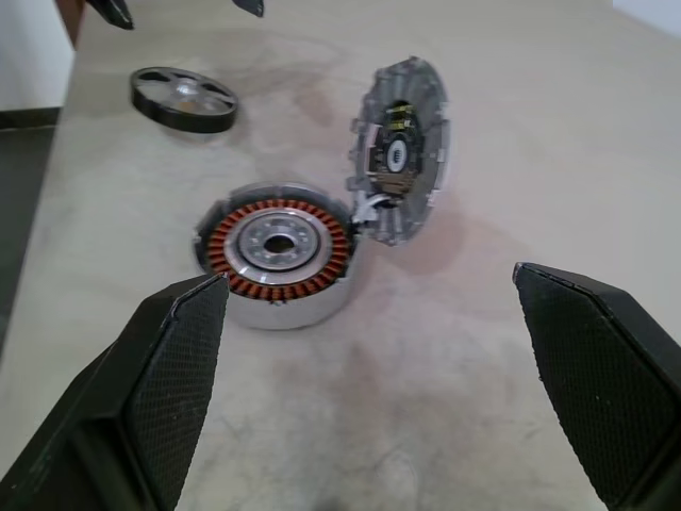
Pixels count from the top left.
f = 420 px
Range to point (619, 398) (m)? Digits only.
0.067

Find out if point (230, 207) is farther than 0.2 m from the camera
Yes

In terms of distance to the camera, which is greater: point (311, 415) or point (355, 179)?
point (355, 179)

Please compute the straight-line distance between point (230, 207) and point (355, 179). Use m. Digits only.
0.080

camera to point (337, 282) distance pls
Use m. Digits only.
0.229

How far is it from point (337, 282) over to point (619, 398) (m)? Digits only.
0.168

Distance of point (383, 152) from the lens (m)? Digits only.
0.225

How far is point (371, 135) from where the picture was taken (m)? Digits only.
0.233

